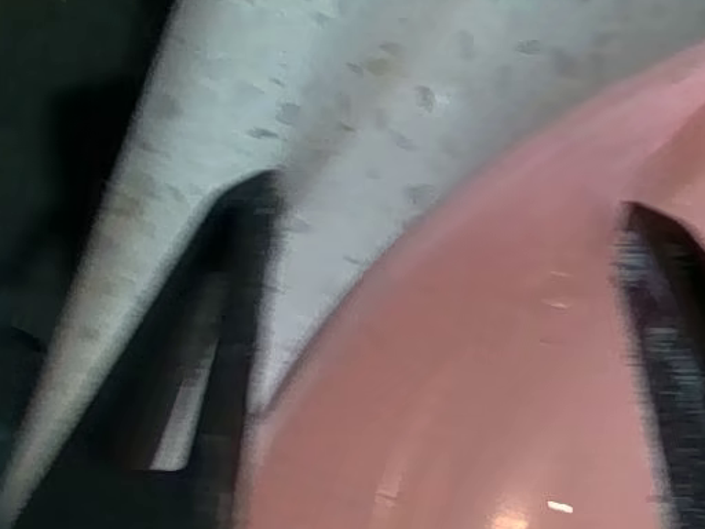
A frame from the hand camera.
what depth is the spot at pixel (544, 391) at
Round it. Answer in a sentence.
Seen from the camera, the spot at pixel (544, 391) lies at a depth of 15 cm.
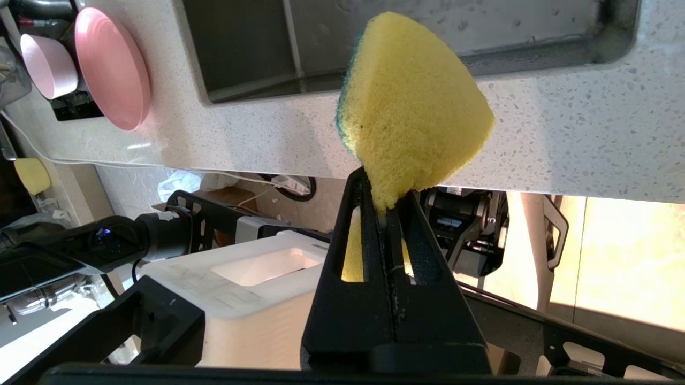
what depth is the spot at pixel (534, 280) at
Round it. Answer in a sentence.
Seen from the camera, the spot at pixel (534, 280) lies at a depth of 101 cm.
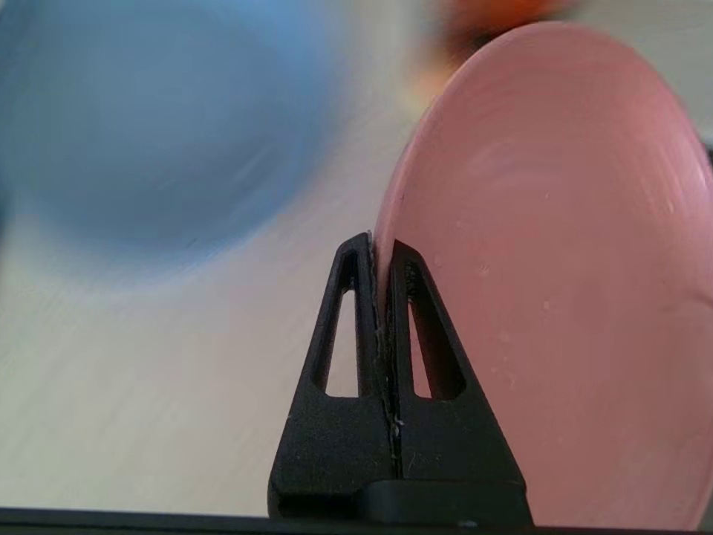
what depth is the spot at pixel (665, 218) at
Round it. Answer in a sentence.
Seen from the camera, the spot at pixel (665, 218) lies at a depth of 21 cm.
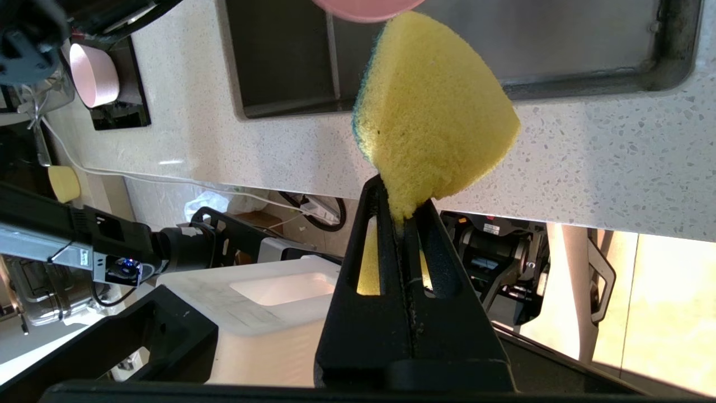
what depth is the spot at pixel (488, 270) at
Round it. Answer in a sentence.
Seen from the camera, the spot at pixel (488, 270) lies at a depth of 105 cm.
